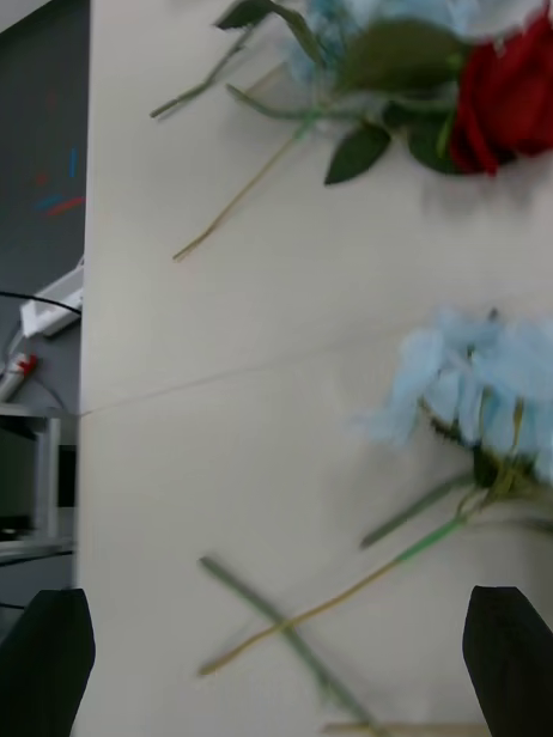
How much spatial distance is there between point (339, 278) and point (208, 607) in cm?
24.6

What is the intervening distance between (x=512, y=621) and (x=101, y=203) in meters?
0.50

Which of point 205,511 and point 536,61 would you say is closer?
point 536,61

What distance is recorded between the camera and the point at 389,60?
1.026 feet

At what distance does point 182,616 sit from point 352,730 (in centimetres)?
12.6

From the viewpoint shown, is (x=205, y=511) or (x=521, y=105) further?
(x=205, y=511)

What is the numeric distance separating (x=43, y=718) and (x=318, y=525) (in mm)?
232

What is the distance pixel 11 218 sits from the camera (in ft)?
6.21

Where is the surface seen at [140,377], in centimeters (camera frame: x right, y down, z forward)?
(-11.4, 0.8, 39.1)

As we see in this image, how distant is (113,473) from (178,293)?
0.16m

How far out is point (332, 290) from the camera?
345mm

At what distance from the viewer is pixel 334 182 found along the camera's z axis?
0.37 m

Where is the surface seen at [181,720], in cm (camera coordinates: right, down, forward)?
(-6.1, 22.8, 29.9)

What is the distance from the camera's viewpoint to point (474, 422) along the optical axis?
21.3cm

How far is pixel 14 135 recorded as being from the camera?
2.06 meters

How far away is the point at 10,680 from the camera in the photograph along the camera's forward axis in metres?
0.08

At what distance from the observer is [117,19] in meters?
0.56

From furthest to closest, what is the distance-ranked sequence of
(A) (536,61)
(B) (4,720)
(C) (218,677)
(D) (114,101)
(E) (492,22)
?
(D) (114,101) > (E) (492,22) > (C) (218,677) > (A) (536,61) > (B) (4,720)

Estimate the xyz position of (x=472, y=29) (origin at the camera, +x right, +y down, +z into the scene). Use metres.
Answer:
(0.124, -0.216, 0.299)

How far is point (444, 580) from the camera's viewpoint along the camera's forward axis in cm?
26.5

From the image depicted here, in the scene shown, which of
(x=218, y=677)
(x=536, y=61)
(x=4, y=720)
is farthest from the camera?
(x=218, y=677)

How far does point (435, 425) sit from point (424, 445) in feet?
0.08

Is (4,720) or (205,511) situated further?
(205,511)
